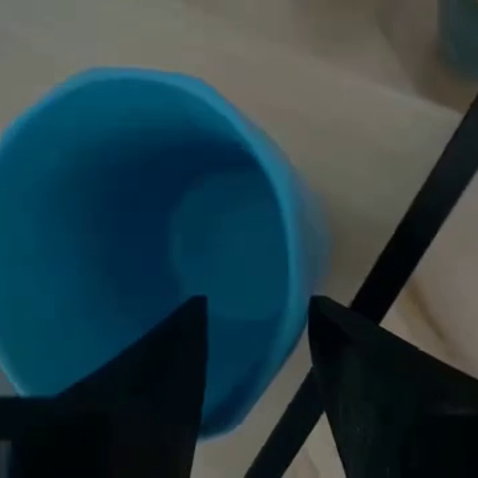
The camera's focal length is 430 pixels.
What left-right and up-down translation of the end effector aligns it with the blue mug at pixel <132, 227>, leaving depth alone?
4.6 cm to the left, then 0.6 cm up.
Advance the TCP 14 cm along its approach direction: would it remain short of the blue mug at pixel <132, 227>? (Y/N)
N.
